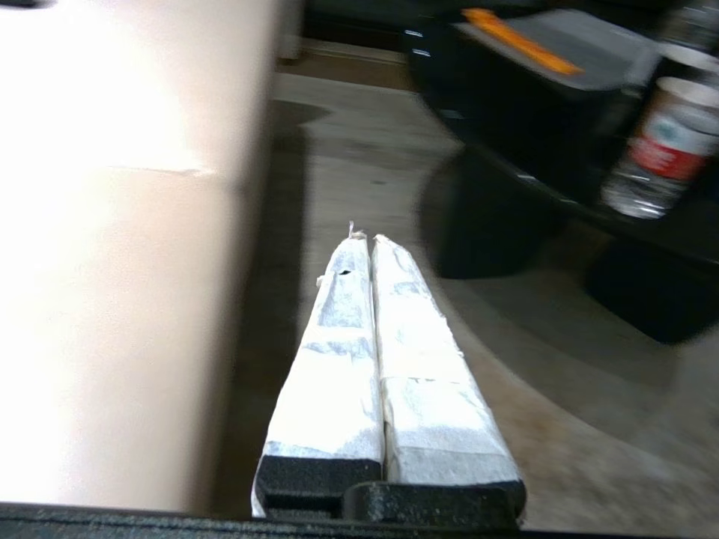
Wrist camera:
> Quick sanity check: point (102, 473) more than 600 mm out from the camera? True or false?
false
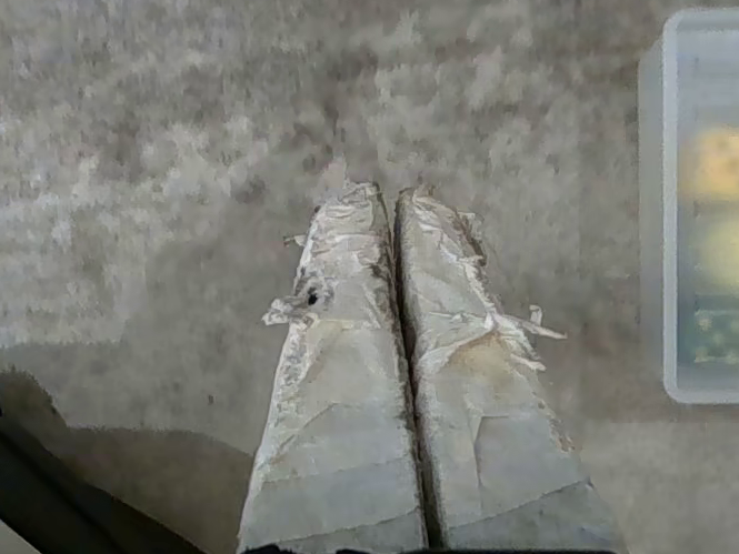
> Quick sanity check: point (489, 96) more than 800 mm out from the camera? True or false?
false
